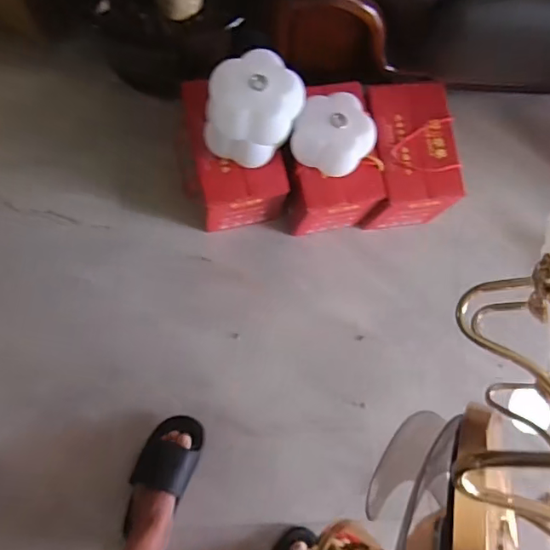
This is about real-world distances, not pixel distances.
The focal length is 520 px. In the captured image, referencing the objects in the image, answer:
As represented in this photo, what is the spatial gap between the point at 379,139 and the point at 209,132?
35.6 cm

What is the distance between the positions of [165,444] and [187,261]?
410 millimetres

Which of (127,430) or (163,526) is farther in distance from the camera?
(127,430)

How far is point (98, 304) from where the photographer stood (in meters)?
1.248

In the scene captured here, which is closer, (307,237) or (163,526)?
(163,526)

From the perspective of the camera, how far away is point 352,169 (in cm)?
101.8

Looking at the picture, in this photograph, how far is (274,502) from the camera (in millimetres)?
1154

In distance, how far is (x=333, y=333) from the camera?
125.3 centimetres

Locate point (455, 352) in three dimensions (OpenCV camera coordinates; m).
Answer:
(0.426, 0.183, 1.229)

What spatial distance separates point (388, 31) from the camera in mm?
1030

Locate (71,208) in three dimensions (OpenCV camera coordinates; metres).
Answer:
(-0.482, -0.159, 1.238)

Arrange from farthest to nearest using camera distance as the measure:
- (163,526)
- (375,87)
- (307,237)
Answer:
(307,237) > (375,87) > (163,526)

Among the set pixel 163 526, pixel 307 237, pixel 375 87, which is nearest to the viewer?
pixel 163 526

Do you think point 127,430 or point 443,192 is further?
point 127,430

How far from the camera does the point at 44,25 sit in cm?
115.5

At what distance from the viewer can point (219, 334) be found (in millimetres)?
1213

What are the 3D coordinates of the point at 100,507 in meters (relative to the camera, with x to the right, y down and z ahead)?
(-0.399, 0.529, 1.189)

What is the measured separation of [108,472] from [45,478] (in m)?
0.135

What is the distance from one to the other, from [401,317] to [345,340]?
0.149m

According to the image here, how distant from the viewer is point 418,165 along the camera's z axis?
1097 millimetres

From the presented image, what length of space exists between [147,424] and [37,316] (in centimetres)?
36.8

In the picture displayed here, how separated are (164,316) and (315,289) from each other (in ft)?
1.194

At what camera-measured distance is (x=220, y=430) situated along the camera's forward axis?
1.184m
